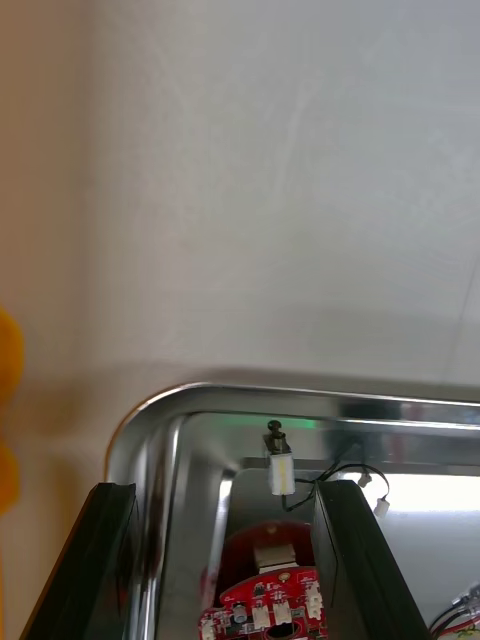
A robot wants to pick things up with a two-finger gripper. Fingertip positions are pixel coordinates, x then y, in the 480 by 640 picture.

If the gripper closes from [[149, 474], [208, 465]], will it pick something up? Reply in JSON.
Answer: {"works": false, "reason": "misses"}

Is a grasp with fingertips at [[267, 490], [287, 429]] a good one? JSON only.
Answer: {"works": true}

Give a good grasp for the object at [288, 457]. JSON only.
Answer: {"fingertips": [[244, 462], [311, 455]]}

